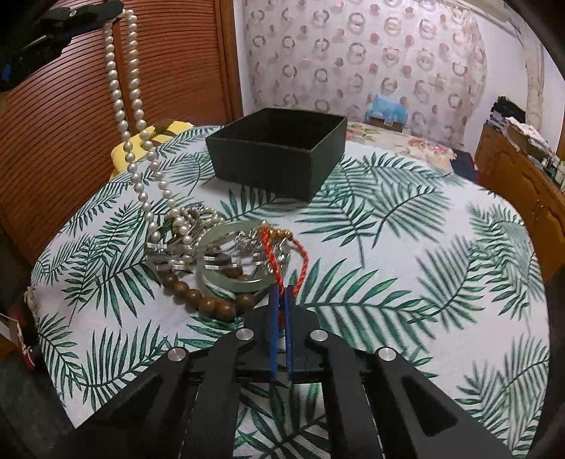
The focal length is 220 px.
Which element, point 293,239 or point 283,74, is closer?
point 293,239

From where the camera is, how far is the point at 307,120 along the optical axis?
26.8cm

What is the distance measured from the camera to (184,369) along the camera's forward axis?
5.9cm

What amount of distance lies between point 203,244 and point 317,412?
0.466 feet

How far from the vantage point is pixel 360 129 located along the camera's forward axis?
3.656 ft

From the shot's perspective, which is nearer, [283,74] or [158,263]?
[158,263]

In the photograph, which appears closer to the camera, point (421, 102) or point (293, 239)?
point (293, 239)

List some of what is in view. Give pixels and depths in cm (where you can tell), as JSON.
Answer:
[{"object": "red cord bracelet", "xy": [270, 254]}, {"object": "palm-leaf cloth", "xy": [406, 264], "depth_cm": 15.7}, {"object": "open black box", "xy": [278, 151], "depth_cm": 18.5}, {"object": "pale green bangle", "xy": [226, 279]}, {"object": "pearl necklace", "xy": [121, 112]}, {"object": "wooden slatted door", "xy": [70, 115]}]

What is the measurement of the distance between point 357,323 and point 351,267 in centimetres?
4.6

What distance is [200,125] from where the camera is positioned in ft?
3.476

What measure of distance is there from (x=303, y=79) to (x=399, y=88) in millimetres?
909

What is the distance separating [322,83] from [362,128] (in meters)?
0.940

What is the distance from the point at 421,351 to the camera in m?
0.110

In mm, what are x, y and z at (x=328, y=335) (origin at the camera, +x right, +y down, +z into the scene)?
(19, 38, 78)

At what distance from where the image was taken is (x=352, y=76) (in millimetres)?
1478

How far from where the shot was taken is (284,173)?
0.656 ft

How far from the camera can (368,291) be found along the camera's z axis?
0.146m

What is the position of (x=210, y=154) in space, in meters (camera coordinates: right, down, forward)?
(-0.082, -0.098, 0.230)
